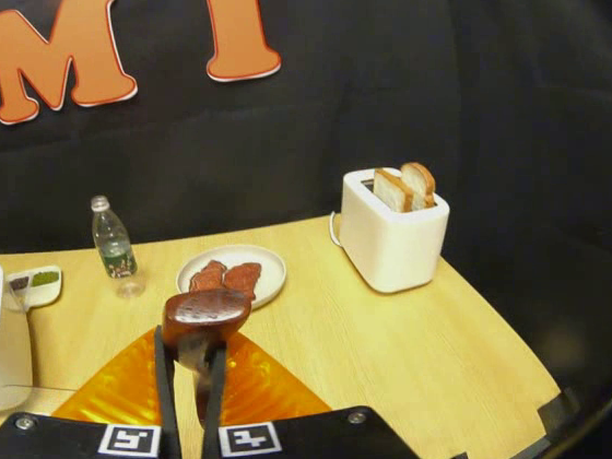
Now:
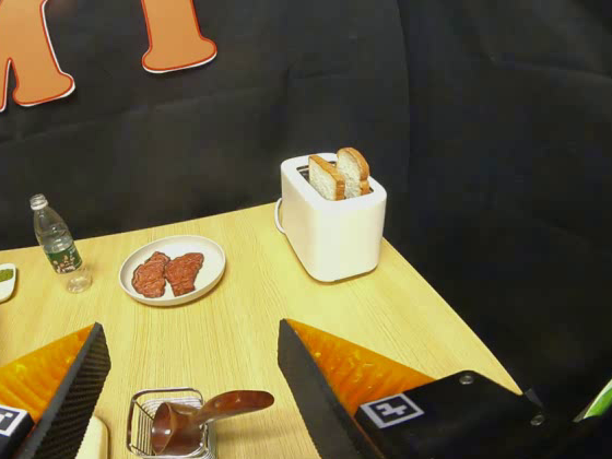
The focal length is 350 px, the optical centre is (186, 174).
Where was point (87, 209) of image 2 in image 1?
[141, 214]
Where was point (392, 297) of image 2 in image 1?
[449, 309]
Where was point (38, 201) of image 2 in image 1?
[99, 203]
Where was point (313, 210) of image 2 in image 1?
[381, 221]
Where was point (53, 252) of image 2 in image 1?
[108, 256]
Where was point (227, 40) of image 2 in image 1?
[291, 52]
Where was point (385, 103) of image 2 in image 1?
[437, 120]
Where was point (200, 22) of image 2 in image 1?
[266, 32]
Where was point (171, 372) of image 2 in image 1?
hidden
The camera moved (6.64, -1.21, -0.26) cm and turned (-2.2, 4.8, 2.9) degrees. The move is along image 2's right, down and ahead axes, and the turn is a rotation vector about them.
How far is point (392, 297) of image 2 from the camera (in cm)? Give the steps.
In image 1: (449, 309)
Lens distortion: too large to triangulate
Estimated depth ~ 43.3 cm
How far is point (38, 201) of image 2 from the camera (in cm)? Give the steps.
In image 1: (99, 203)
Lens distortion: too large to triangulate
Estimated depth ~ 58.8 cm
